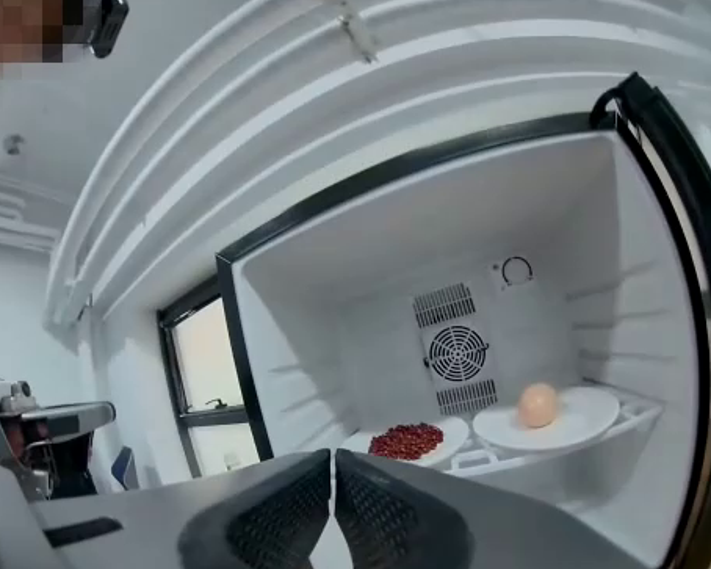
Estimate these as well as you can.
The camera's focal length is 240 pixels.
### In terms of distance from the camera, by what margin does point (173, 364) exceed point (295, 121)? [inches]
20

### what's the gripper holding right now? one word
nothing

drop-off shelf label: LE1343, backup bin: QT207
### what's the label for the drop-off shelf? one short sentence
The drop-off shelf label is LE1343.

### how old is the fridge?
can't tell from the photo

### What's the camera's distance to the red-food plate near (411, 442)? [inches]
9

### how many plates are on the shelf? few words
two plates

### Compared to point (248, 209), how much farther from the lens is point (187, 304)? [inches]
17

